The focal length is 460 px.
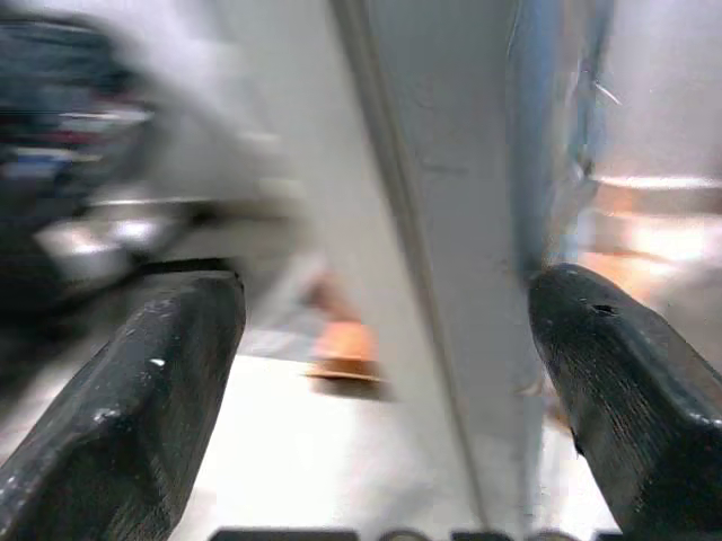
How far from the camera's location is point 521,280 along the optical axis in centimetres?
10.8

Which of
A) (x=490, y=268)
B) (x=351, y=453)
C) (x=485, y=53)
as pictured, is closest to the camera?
(x=485, y=53)

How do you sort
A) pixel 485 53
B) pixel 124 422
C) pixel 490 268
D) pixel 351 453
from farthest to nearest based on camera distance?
pixel 351 453 > pixel 490 268 > pixel 485 53 > pixel 124 422

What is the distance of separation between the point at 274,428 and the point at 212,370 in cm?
90.0

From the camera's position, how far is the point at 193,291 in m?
0.085

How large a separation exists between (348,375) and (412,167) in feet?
2.701

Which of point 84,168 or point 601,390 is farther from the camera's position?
point 84,168

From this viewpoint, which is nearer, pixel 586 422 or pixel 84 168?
pixel 586 422

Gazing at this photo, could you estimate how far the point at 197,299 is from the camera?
82mm

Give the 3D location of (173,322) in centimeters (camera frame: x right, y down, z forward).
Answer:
(-3.1, 0.8, 7.3)

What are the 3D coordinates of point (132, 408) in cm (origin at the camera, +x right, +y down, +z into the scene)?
(-3.0, 1.8, 5.8)

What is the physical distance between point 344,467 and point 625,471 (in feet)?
2.774

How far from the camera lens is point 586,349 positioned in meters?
0.076

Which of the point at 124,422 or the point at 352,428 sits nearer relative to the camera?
the point at 124,422

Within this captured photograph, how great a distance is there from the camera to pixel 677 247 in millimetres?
915

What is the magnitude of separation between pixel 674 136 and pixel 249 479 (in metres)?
1.059

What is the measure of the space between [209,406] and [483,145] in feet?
0.232

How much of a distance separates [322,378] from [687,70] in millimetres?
907

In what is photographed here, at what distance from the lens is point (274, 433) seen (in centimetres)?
91.2

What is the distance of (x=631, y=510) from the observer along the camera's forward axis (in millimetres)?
67

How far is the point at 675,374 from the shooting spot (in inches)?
2.40

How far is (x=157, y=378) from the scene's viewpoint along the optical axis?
6.3 cm

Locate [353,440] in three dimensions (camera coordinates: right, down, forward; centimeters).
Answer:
(-2.3, 32.0, 86.5)
